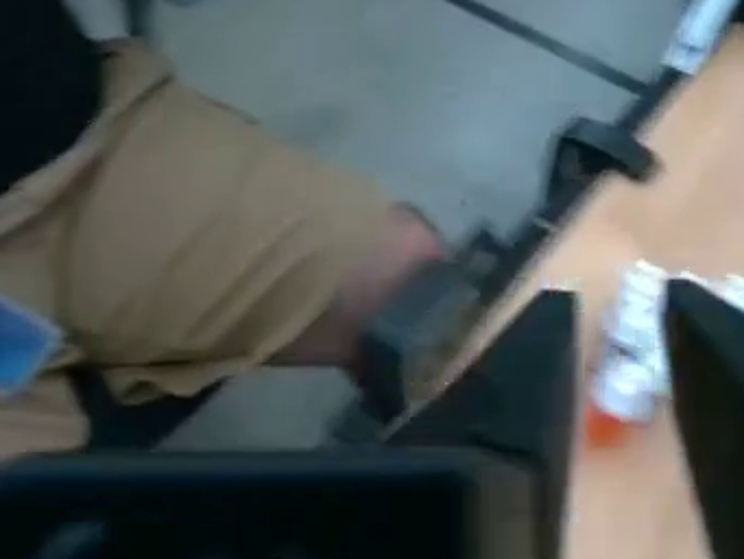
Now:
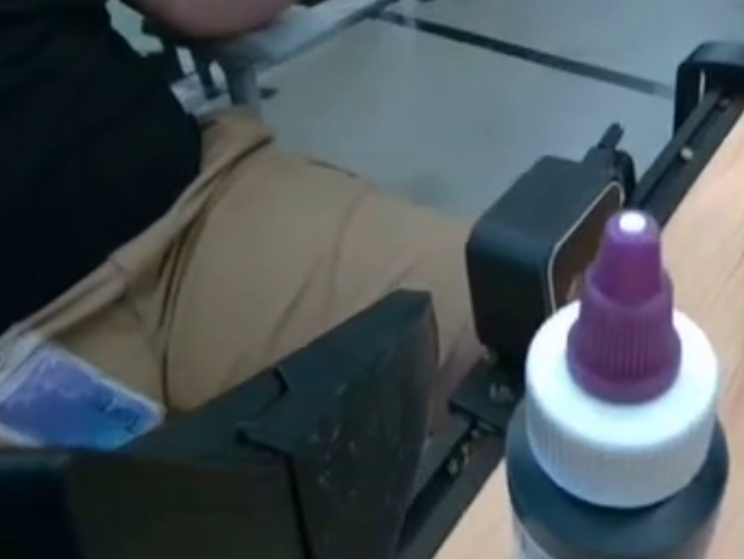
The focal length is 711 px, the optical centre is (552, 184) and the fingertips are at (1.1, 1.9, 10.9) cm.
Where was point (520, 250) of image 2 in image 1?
[393, 339]
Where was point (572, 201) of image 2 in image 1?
[434, 308]
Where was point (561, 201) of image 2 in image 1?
[426, 307]
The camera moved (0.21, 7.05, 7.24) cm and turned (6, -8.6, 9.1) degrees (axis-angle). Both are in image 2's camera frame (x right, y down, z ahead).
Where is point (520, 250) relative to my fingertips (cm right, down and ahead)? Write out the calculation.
Match in image 1: (393, 339)
Lens distortion: small
Without the rotation = (393, 339) rotated by (-6, 8.6, -9.1) degrees = (531, 430)
Disparity in y = 430 − 250 = 180 px
Pixels from centre = 430 − 184 = 246 px
Depth = (focal length × move down − pixels from centre × move ahead) / disparity = (711 × 7.05 − 246 × 7.24) / 180 = (5012.55 − 1781.04) / 180 = 3231.51 / 180 = 18.0 cm
Right of the camera = (x − centre x) × depth / focal length = (520 − 552) × 18.0 / 711 = -0.8 cm
Down from the camera = (y − centre y) × depth / focal length = (250 − 184) × 18.0 / 711 = 1.7 cm
Offset = (right, down, depth) − fingertips = (-0.8, 1.7, 18.0) − (1.1, 1.9, 10.9) = (-1.9, -0.2, 7.1) cm
Would the fingertips close on that exact spot? no
